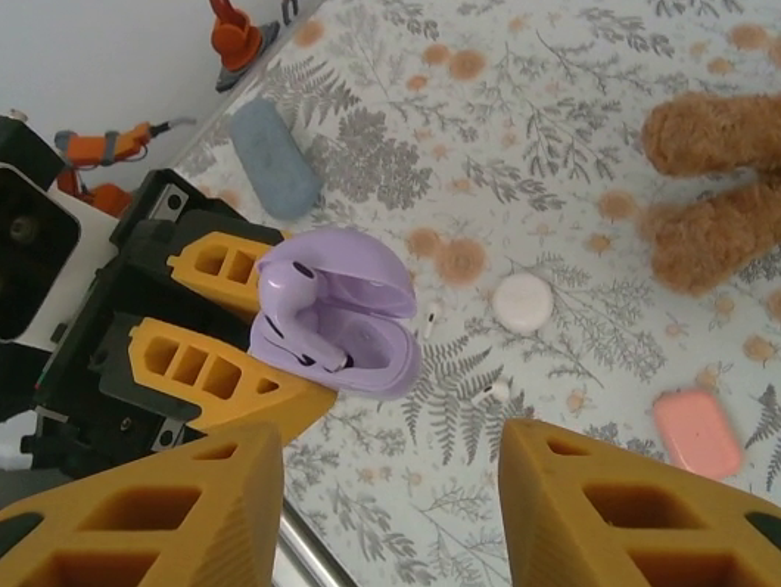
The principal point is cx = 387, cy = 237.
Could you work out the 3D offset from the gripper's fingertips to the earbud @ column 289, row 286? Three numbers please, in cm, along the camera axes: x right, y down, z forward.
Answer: (-2.5, -2.2, 5.4)
